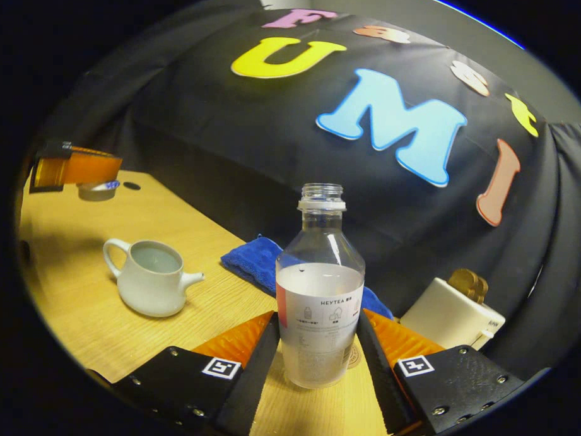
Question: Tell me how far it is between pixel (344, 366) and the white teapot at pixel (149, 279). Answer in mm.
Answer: Approximately 177 mm

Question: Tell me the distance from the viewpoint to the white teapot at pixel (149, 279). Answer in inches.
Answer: Approximately 5.1 in

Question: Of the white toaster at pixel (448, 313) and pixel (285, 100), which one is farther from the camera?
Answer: Pixel (285, 100)

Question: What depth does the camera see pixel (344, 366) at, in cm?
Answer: Approximately 11.1 cm

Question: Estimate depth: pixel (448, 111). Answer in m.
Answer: Approximately 0.345 m

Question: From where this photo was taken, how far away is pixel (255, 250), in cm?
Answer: Approximately 38.9 cm

